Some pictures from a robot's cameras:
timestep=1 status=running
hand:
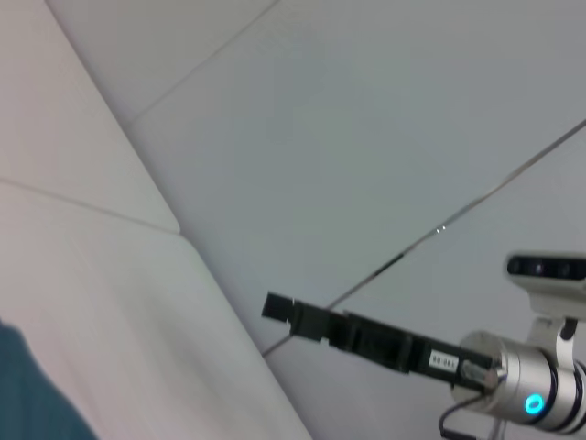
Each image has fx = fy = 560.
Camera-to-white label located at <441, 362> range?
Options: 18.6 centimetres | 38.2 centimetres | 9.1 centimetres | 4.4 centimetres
38.2 centimetres
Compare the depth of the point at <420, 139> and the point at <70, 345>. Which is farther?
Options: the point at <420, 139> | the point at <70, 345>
the point at <420, 139>
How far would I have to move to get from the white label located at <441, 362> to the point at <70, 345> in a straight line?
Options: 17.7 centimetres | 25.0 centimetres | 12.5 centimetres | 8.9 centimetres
25.0 centimetres
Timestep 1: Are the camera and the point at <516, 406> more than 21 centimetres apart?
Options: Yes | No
Yes
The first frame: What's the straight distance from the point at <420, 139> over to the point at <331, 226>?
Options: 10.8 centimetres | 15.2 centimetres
15.2 centimetres
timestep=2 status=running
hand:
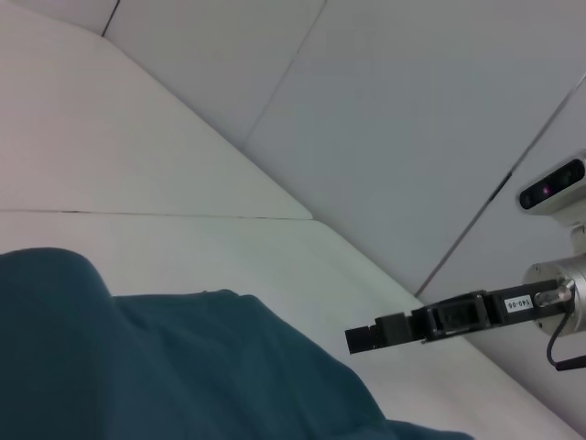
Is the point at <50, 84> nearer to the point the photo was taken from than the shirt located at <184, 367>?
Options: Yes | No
No
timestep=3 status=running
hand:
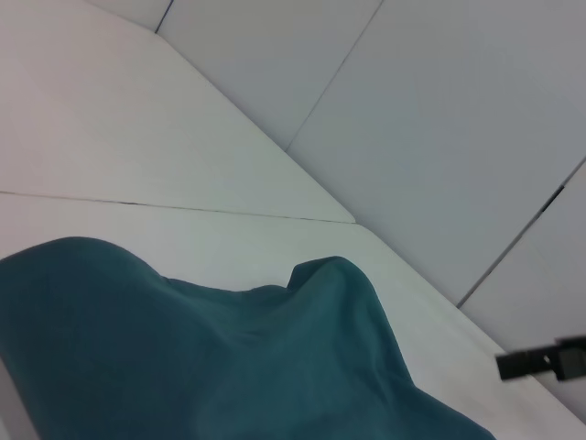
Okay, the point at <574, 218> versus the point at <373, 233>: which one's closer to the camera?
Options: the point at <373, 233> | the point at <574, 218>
the point at <574, 218>
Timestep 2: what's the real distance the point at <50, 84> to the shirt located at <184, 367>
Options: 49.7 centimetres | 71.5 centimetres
49.7 centimetres
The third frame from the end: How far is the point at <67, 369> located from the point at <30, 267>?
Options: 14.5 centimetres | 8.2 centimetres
8.2 centimetres
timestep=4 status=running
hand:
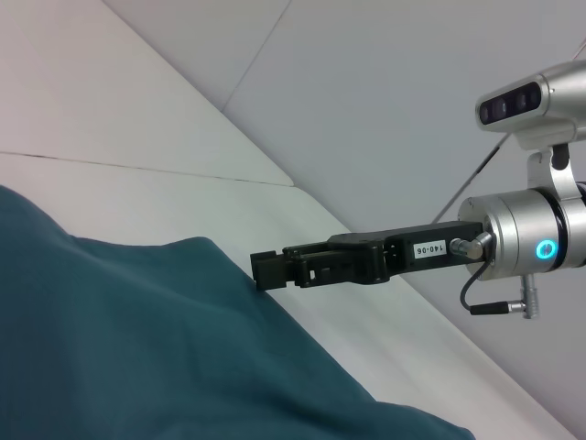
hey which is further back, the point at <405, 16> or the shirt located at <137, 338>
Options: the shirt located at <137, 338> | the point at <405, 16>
the point at <405, 16>
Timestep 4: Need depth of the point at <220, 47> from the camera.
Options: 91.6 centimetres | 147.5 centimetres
91.6 centimetres
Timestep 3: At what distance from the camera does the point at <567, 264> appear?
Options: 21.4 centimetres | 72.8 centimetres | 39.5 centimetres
72.8 centimetres
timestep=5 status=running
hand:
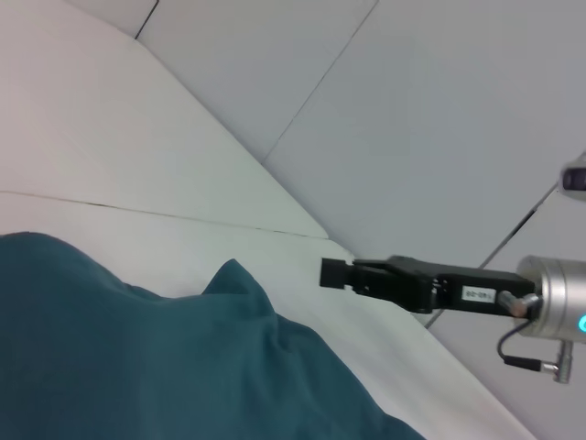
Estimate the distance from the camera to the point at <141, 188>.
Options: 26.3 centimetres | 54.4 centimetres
54.4 centimetres
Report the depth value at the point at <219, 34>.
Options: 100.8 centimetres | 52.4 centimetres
100.8 centimetres
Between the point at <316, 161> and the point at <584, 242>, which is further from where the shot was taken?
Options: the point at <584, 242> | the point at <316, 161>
the point at <316, 161>
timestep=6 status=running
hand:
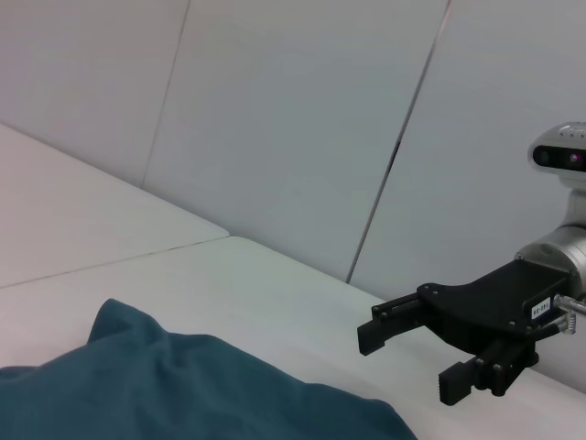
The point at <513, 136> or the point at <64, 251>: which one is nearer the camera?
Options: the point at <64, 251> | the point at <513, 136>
the point at <64, 251>
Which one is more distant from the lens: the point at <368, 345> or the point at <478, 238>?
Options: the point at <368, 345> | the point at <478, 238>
the point at <478, 238>
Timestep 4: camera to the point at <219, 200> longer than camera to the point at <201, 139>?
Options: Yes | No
No
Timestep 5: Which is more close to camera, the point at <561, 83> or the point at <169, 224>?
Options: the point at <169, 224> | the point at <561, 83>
the point at <169, 224>
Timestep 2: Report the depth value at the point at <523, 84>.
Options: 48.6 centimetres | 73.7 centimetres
73.7 centimetres
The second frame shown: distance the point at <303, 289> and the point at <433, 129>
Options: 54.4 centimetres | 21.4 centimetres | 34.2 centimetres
34.2 centimetres
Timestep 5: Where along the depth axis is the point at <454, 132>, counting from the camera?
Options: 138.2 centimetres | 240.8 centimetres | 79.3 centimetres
79.3 centimetres
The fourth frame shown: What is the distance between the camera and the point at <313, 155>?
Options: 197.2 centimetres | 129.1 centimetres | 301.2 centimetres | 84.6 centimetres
84.6 centimetres
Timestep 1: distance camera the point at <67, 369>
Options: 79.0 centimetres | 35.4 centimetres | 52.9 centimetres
35.4 centimetres
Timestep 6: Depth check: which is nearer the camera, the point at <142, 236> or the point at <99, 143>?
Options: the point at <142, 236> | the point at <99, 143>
the point at <142, 236>
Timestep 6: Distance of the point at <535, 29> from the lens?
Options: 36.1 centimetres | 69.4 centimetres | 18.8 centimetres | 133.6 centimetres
69.4 centimetres
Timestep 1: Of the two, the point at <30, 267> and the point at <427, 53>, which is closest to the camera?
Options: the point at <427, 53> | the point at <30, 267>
the point at <30, 267>
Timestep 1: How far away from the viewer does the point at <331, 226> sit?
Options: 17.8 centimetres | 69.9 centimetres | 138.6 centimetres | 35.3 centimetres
69.9 centimetres
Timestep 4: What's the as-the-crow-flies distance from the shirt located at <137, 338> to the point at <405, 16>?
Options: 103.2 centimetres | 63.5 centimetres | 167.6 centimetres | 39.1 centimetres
63.5 centimetres
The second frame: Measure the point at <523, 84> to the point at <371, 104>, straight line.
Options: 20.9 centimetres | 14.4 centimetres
20.9 centimetres
